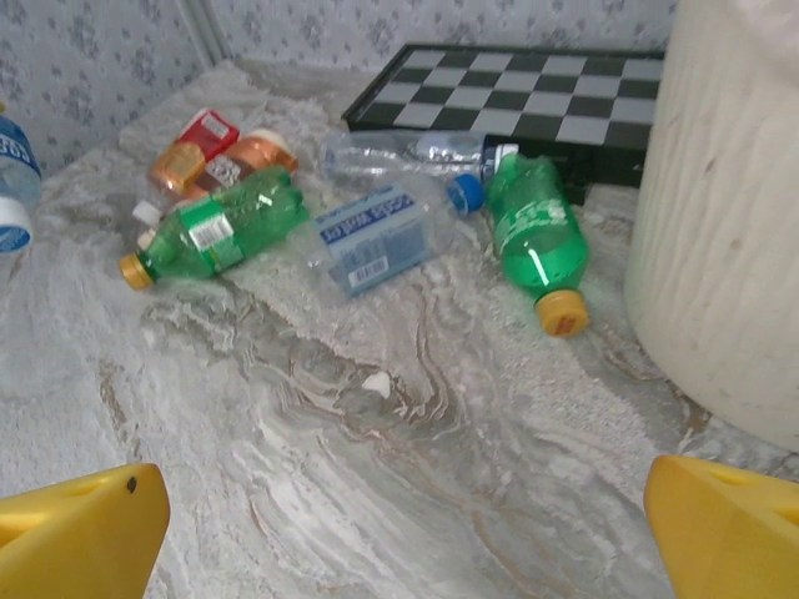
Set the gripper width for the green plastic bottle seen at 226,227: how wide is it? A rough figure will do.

about 6 cm

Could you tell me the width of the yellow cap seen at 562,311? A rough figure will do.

about 3 cm

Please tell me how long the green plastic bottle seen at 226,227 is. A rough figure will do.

about 16 cm

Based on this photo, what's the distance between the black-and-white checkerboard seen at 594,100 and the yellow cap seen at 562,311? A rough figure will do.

about 26 cm

